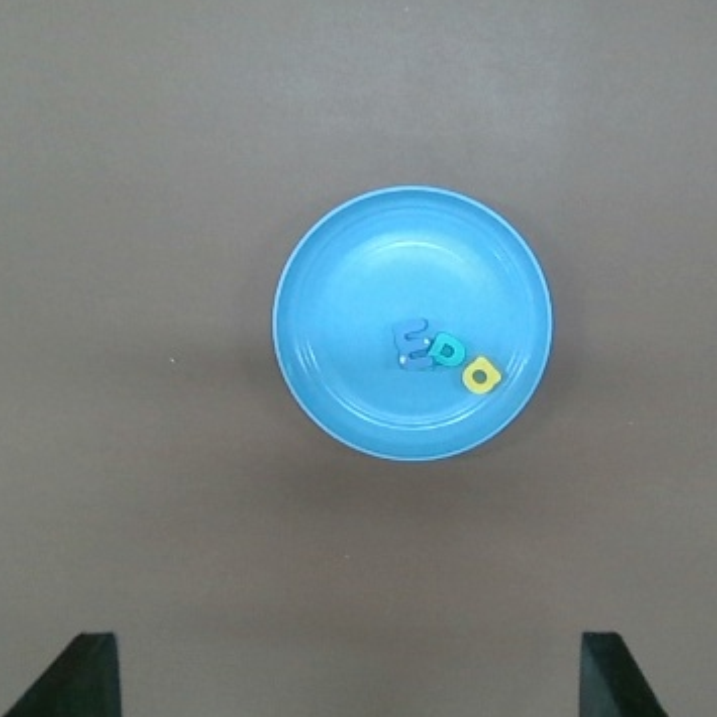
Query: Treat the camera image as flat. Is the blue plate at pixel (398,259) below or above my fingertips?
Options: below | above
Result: above
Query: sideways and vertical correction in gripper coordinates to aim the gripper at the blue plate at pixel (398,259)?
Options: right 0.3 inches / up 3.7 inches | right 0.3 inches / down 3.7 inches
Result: right 0.3 inches / up 3.7 inches
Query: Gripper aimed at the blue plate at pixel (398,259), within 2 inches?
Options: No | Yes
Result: No
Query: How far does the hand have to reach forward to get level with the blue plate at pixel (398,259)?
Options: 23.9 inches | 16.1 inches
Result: 16.1 inches
